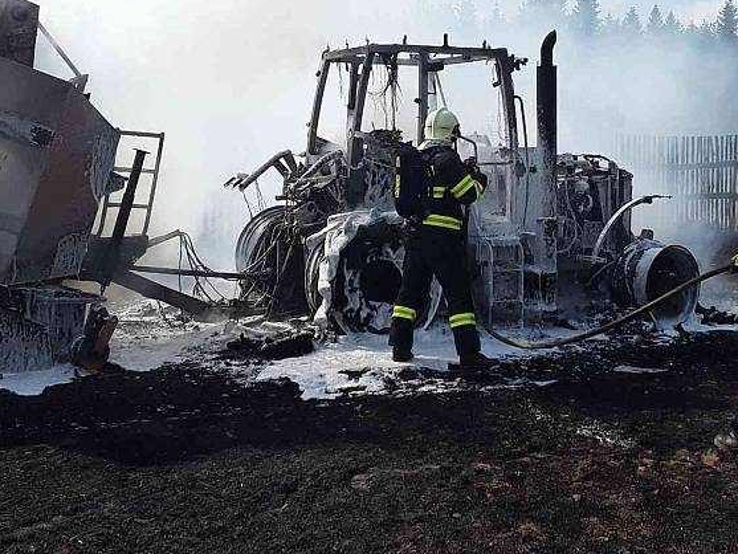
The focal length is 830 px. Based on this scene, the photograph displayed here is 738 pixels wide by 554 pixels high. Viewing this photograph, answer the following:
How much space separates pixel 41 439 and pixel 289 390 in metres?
1.59

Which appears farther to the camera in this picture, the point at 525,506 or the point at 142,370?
the point at 142,370

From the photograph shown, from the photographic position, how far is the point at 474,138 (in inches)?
323

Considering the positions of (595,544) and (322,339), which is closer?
(595,544)

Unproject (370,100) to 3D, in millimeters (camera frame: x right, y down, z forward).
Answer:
(13, -1607, 7508)

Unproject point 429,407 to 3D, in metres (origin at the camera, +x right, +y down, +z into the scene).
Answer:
(0.37, 0.79, 5.09)

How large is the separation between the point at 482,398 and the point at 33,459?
2.62 m

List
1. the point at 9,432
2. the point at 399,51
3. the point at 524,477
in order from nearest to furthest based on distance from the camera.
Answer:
1. the point at 524,477
2. the point at 9,432
3. the point at 399,51

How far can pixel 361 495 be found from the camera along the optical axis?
3680 mm

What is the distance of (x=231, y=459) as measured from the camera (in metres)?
4.17

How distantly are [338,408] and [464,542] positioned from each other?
203cm

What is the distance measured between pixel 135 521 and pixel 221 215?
9.45 meters

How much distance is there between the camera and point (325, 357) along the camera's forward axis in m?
6.41

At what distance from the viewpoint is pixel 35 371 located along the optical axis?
592cm

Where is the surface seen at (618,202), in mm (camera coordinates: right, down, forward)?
(2661, -800, 8852)

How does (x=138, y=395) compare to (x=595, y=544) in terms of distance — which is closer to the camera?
(x=595, y=544)

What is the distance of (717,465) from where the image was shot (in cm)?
403

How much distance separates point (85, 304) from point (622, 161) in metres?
15.1

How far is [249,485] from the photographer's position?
3807 mm

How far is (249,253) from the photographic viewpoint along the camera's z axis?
895cm

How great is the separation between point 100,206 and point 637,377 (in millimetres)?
4419

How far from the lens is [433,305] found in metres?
6.93

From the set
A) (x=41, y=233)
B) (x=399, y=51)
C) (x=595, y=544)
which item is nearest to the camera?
(x=595, y=544)
